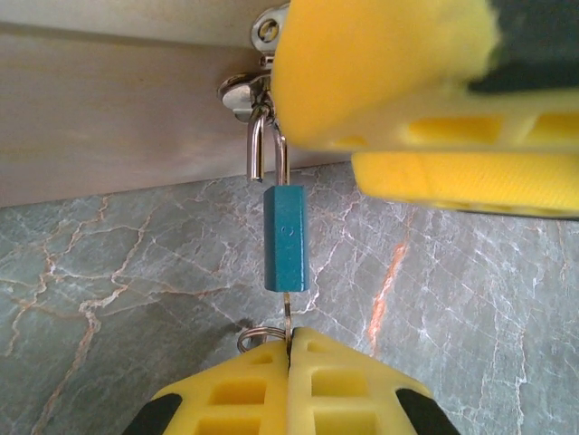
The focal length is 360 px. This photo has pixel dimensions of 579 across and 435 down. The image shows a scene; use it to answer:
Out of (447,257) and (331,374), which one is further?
(447,257)

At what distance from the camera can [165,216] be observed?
128 mm

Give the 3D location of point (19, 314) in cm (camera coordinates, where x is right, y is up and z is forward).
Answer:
(-7.4, -2.7, 9.9)

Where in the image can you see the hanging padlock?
(286, 237)

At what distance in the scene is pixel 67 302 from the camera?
0.10m

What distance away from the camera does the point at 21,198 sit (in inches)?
4.18

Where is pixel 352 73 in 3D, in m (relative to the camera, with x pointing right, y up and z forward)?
(0.008, 0.016, 0.040)

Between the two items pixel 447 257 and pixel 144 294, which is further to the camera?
pixel 447 257

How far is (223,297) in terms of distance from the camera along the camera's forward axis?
12.5 centimetres

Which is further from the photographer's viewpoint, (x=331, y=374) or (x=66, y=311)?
(x=66, y=311)

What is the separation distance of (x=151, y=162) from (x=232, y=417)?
0.08m

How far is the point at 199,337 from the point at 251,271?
3.0cm

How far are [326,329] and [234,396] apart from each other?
69 millimetres

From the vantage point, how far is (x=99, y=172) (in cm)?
10.7

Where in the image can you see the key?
(288,310)

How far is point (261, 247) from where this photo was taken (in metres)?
0.14

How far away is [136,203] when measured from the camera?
0.13 m

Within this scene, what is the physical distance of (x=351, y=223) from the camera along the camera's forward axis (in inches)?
6.48
